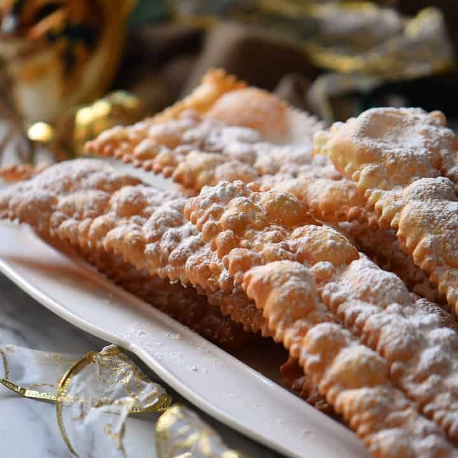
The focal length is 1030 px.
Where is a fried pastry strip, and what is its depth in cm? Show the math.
Pixel: (217, 138)
Edge pixels: (86, 148), (320, 127)
Size in the image = sqrt((320 - 86)**2 + (148 - 127)**2) = 235 px
Real size ~ 8.5 cm
Depth = focal length * real size / size in the image = 1030 * 8.5 / 235 = 37.3 cm
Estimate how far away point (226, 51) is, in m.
0.531
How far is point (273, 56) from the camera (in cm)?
53.5
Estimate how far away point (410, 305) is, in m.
0.304
